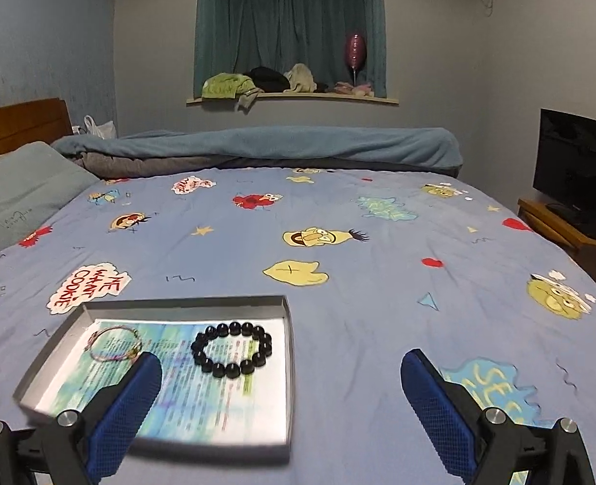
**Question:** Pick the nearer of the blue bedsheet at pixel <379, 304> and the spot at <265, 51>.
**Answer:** Pretty sure it's the blue bedsheet at pixel <379, 304>.

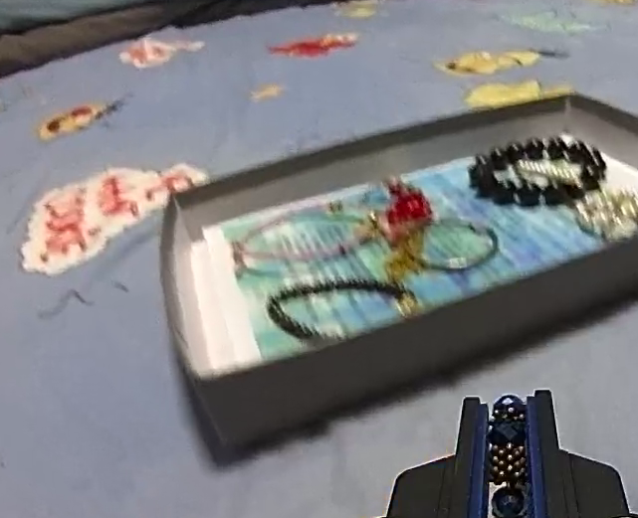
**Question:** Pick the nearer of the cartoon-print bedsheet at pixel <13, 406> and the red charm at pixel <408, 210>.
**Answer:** Pretty sure it's the cartoon-print bedsheet.

